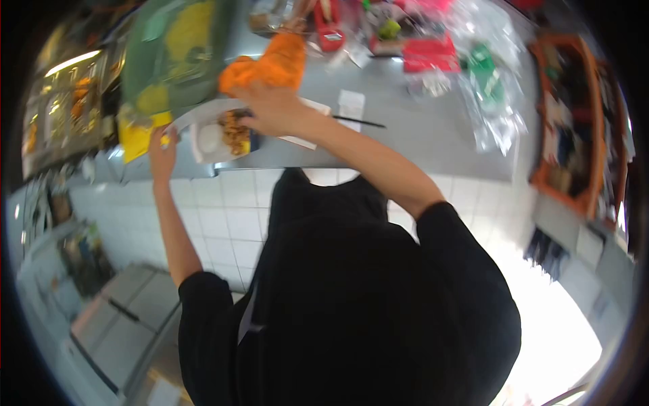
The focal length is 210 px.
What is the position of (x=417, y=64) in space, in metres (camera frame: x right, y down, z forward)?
(0.241, -0.370, 0.398)

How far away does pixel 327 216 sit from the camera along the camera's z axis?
0.531m

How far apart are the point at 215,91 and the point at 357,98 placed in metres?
0.371

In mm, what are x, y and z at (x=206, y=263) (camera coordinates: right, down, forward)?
(-1126, 535, 1719)

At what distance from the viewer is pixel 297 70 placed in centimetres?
44.0

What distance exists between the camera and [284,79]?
43.2cm

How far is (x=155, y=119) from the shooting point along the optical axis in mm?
485

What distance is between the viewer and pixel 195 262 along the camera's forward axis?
375 mm

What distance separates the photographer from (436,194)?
0.307 meters

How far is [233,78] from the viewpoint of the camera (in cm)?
39.9

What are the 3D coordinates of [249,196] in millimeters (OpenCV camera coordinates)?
(-565, -88, 1514)

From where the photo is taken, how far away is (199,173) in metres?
1.534

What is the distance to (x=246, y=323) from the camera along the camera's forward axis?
21.8 centimetres
